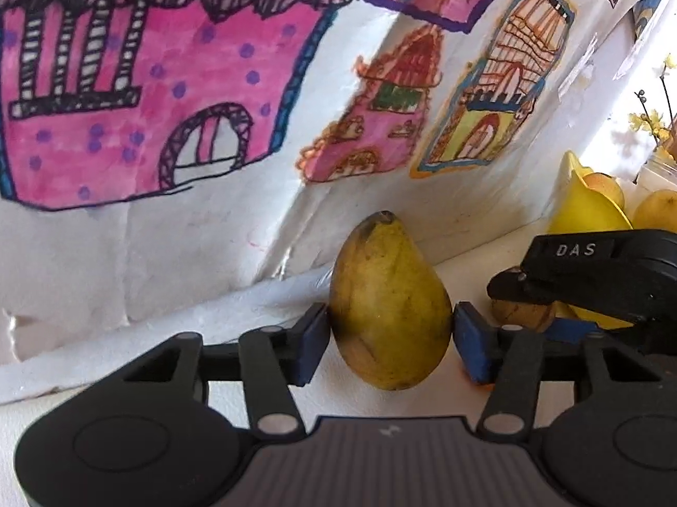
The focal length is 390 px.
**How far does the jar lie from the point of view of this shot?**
~24.2 cm

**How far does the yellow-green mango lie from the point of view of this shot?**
~12.6 cm

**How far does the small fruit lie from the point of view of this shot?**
~22.7 cm

